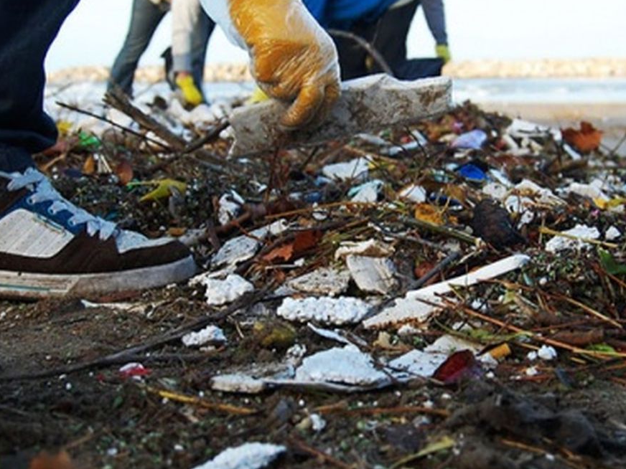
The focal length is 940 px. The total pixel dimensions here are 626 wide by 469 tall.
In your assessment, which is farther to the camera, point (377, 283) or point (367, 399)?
point (377, 283)

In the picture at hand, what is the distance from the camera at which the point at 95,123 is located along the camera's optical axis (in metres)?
5.99

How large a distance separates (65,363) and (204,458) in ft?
1.83

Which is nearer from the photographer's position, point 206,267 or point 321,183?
point 206,267

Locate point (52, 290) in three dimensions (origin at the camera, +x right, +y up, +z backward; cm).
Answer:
(-61, -13, -225)

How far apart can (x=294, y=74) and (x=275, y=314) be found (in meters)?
0.84

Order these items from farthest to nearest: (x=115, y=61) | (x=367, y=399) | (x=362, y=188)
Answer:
(x=115, y=61), (x=362, y=188), (x=367, y=399)

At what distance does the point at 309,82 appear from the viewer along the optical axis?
2.63m

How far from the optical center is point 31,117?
2.20 m

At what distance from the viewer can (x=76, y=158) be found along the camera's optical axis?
411cm

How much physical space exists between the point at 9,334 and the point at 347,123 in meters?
1.19

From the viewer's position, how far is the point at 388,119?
273 cm

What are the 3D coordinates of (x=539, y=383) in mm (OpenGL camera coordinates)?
(398, -261, -1646)

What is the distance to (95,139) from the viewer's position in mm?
4389

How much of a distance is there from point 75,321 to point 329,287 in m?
0.57

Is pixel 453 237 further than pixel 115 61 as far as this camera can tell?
No

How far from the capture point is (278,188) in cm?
296

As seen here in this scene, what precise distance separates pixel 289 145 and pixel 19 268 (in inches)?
36.3

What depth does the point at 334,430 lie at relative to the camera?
1.43 metres

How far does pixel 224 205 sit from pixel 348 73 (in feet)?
15.3

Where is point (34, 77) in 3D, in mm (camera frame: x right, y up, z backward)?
(-617, 349, -2108)

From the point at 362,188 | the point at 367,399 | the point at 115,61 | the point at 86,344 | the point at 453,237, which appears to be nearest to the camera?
the point at 367,399

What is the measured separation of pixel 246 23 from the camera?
2.62m
